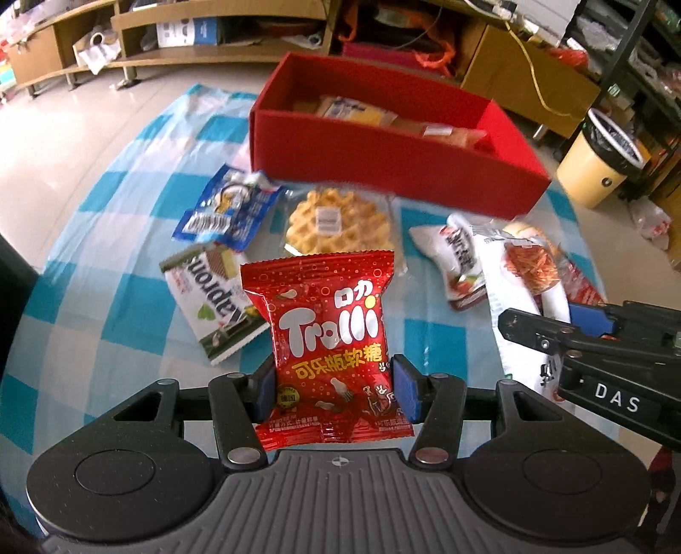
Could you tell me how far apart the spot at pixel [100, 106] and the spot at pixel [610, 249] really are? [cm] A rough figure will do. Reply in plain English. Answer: About 181 cm, straight-line.
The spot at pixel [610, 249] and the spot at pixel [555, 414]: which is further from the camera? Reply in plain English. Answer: The spot at pixel [610, 249] is further away.
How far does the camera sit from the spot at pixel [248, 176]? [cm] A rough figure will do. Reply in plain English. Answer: Maybe 26 cm.
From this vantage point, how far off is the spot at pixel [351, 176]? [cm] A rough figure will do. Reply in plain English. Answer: 27 cm.
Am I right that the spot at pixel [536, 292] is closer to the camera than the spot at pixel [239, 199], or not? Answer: Yes.
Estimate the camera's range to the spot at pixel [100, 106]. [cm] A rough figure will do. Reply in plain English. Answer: 73 cm or so.
